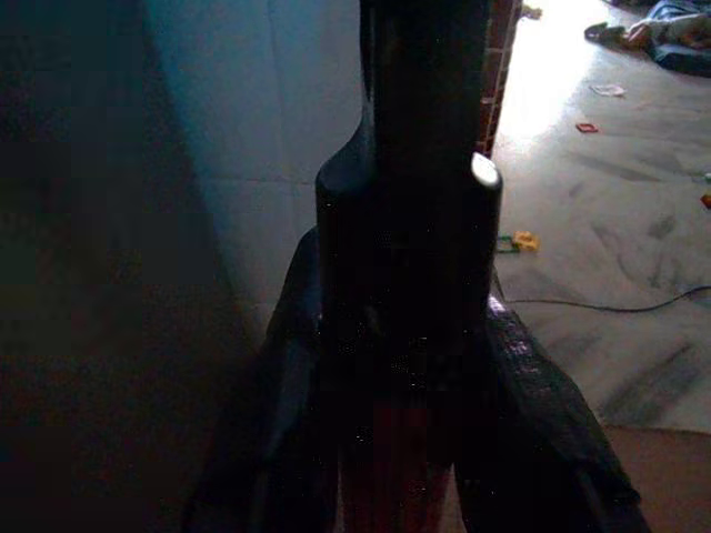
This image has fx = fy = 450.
checking depth order, the point at <623, 241> or the point at <692, 337> nearer the camera?
The point at <692, 337> is in front.
checking depth order, the point at <334, 18> or the point at <623, 281> nearer the camera?
The point at <334, 18> is in front.
checking depth order, the point at <284, 160> or the point at <384, 423> nearer the camera?
The point at <384, 423> is in front.
How far off is the point at <284, 160> from the point at <623, 281>?
94.5 cm or so.
What's the range from the camera to the point at <438, 370>?
Approximately 6.7 cm.
